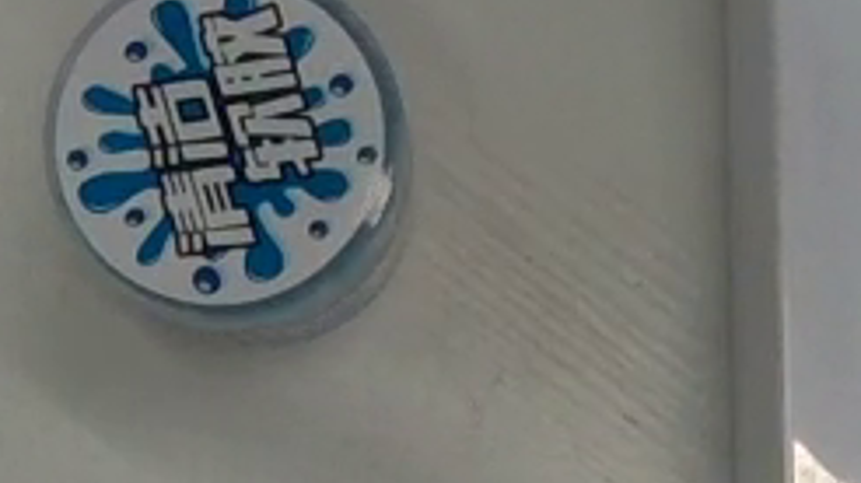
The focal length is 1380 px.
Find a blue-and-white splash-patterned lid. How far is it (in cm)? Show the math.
Position in the image: (229, 159)
Endpoints: (53, 122), (404, 169)
Apparent size = √((404 − 53)² + (169 − 122)²) = 354 px
True size ≈ 6.2 cm
Depth = focal length × true size ÷ apparent size = 1380 × 6.2 ÷ 354 = 24.2 cm
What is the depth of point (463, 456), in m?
0.304
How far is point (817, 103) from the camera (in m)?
0.296
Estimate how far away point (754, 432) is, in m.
0.296
